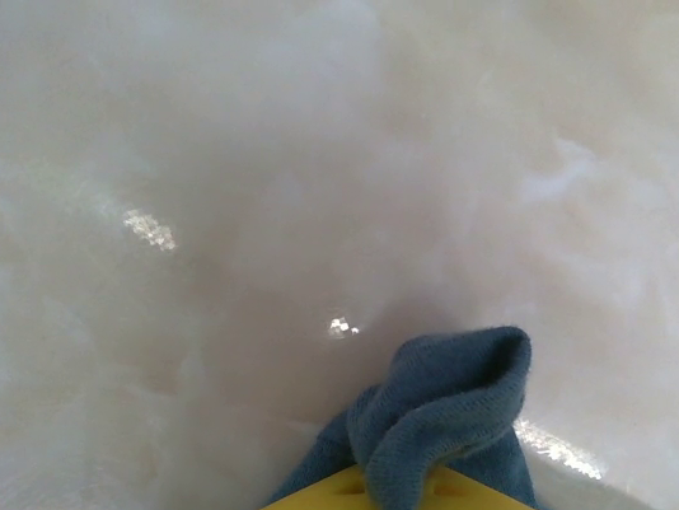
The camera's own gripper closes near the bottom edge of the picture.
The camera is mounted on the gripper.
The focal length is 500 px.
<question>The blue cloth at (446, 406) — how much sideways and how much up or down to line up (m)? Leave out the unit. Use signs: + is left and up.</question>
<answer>-0.007, 0.028</answer>
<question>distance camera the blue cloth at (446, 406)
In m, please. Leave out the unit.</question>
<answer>0.072</answer>
